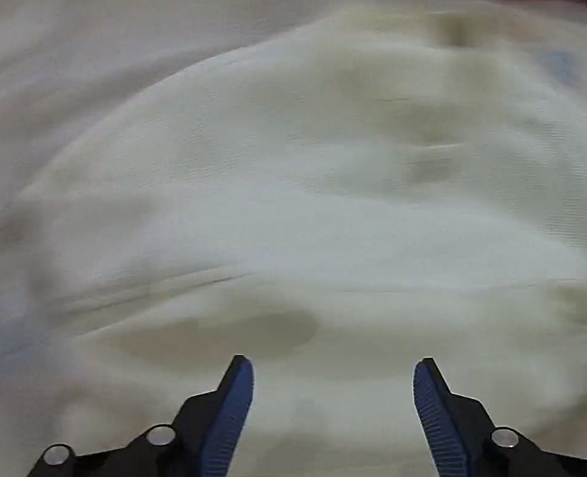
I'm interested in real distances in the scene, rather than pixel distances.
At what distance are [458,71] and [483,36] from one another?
3.89 inches

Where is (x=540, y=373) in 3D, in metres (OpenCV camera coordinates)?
(0.197, 0.106, 0.235)

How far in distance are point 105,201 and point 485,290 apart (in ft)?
0.934

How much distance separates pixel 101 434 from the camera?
0.234m

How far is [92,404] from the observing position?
0.779ft

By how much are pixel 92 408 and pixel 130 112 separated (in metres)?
0.236

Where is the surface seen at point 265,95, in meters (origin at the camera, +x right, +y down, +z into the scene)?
(-0.023, -0.106, 0.262)

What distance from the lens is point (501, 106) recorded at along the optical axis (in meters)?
0.261

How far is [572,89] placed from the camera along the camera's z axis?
1.004ft

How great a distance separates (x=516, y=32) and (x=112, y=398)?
0.525 m

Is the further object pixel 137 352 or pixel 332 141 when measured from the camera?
pixel 332 141

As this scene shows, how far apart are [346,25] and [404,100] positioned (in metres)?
0.102

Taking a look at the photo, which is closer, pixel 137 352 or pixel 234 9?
pixel 137 352

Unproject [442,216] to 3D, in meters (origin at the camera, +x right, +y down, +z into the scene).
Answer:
(0.110, -0.018, 0.260)

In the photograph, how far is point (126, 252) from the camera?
229 mm

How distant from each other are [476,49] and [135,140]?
0.311 metres

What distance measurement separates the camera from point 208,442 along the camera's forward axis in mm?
74

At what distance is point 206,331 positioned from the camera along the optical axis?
0.730 ft

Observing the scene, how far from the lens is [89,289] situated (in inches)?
9.84

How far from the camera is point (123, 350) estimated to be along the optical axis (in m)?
0.224
